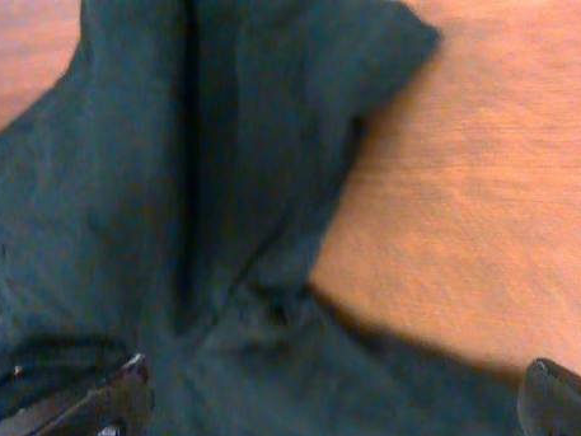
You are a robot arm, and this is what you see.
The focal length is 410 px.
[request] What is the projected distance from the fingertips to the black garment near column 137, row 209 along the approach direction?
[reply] 21.6cm
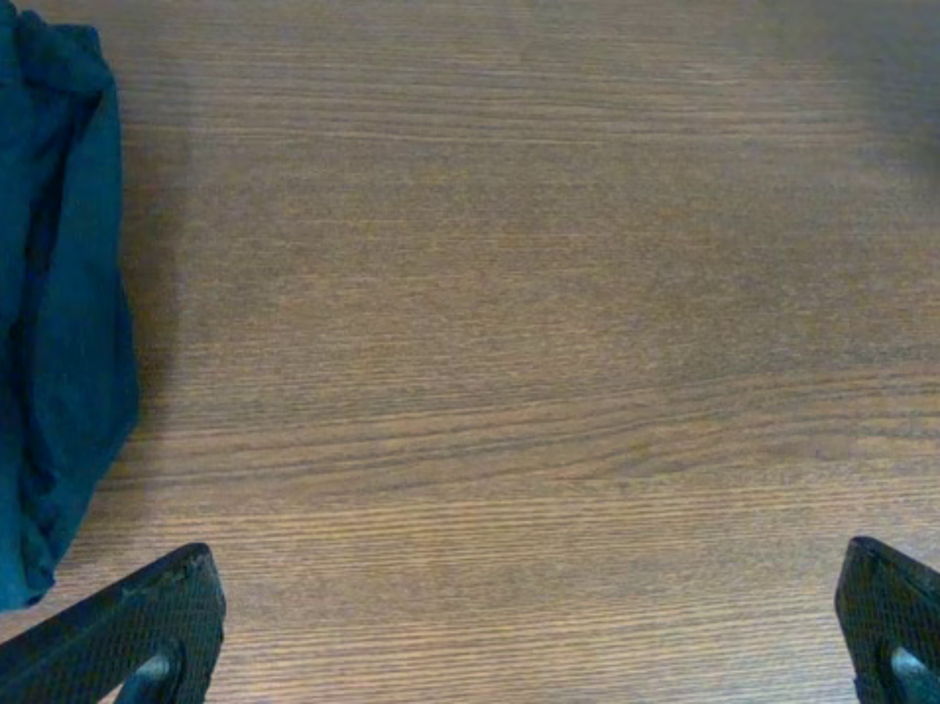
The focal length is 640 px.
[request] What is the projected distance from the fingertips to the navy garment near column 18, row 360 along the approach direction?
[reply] 13.3cm
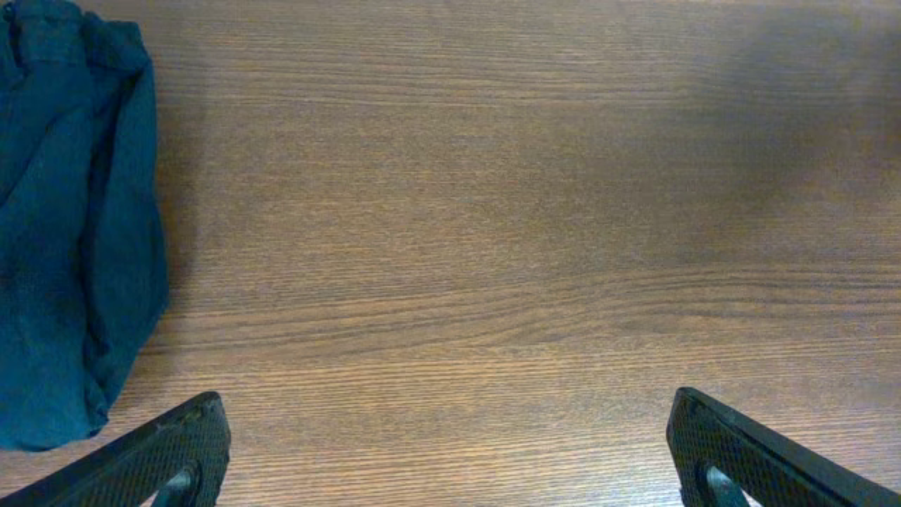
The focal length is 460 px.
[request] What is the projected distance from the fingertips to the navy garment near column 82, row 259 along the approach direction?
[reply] 13.3cm
